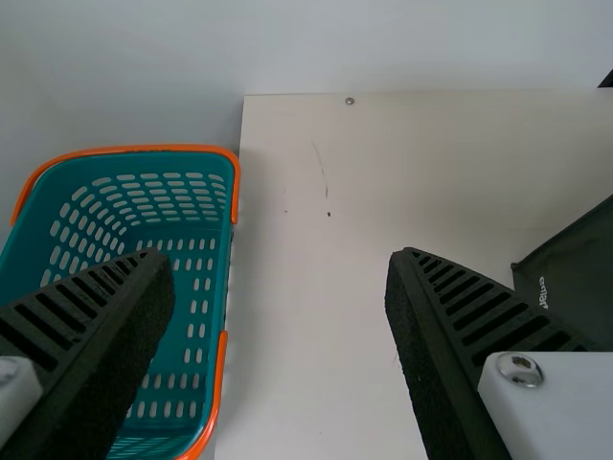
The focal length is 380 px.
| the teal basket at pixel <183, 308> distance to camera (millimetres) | 580 |
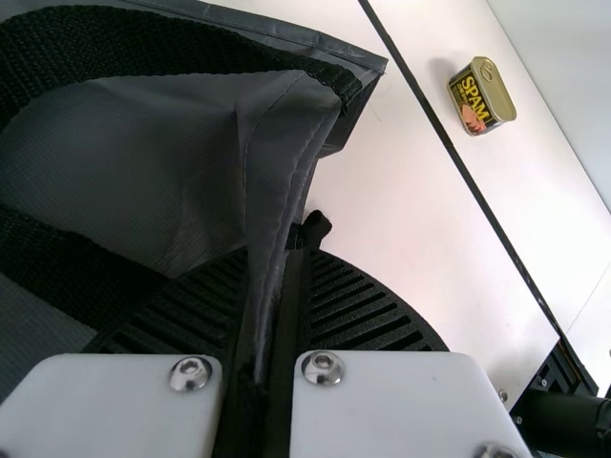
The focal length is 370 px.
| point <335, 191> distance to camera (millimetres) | 362 |
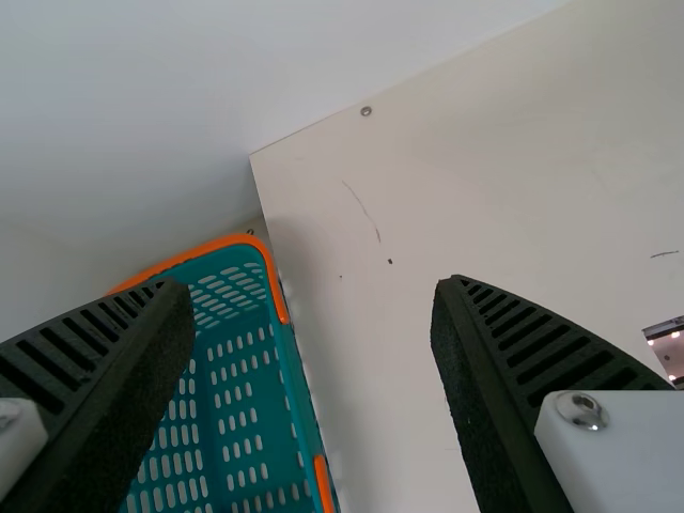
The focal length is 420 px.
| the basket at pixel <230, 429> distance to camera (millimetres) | 582 |
